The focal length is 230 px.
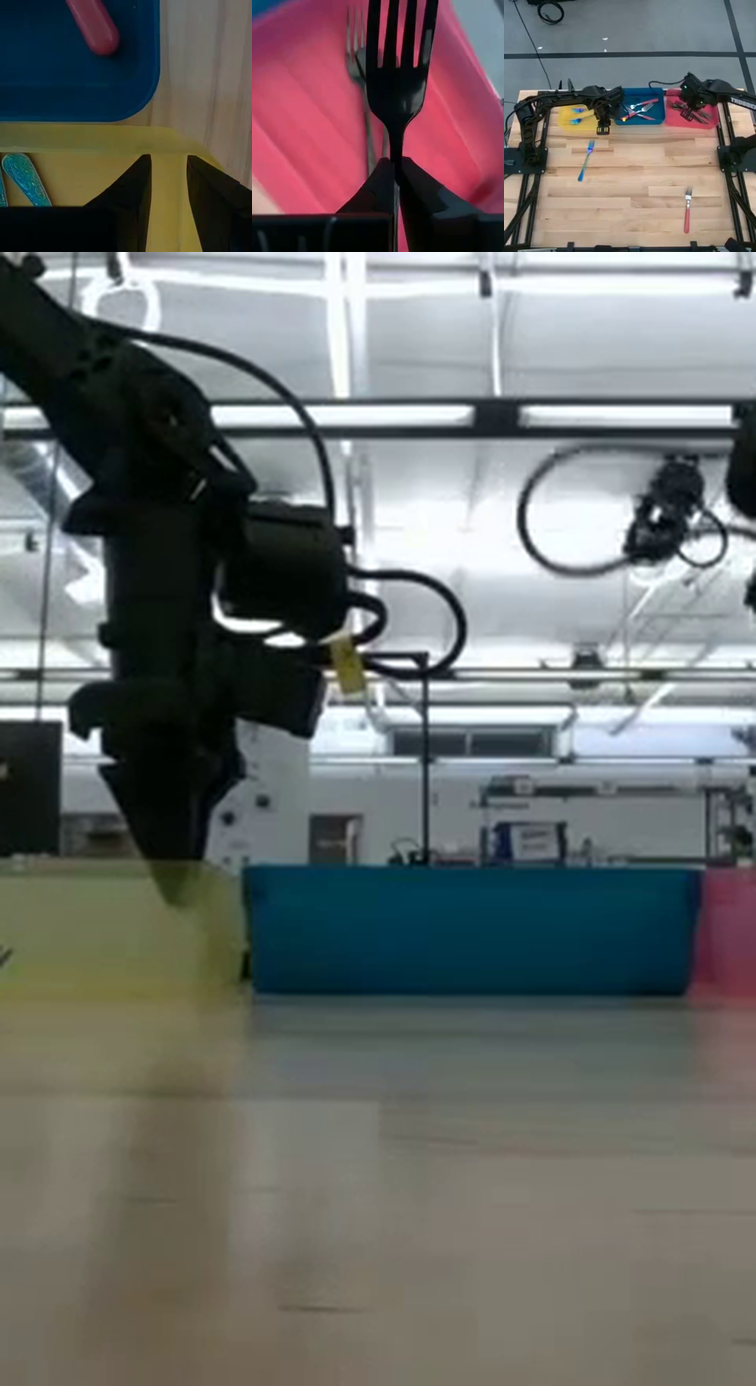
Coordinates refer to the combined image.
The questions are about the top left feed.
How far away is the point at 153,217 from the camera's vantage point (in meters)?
0.164

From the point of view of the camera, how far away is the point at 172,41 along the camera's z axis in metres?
0.136

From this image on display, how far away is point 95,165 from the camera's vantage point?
6.34 inches

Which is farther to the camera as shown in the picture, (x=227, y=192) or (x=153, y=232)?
(x=153, y=232)

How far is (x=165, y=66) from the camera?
140mm

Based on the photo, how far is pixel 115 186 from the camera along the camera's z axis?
73 mm

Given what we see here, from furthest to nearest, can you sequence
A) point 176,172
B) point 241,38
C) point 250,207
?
1. point 176,172
2. point 241,38
3. point 250,207

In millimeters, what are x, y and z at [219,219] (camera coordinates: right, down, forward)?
(29, 29, 67)

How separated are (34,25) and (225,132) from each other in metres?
0.138

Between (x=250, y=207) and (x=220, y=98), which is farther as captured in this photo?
(x=220, y=98)

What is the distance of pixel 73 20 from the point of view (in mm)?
140

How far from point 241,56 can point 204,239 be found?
10.9cm

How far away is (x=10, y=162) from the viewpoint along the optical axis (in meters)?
0.165

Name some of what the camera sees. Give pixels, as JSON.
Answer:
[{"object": "yellow tray", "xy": [69, 136]}]

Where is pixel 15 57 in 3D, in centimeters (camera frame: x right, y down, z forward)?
(-6.8, -4.2, 15.0)

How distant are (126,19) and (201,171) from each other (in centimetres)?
10.0

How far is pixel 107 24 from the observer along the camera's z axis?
129 millimetres

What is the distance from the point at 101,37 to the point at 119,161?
80 millimetres
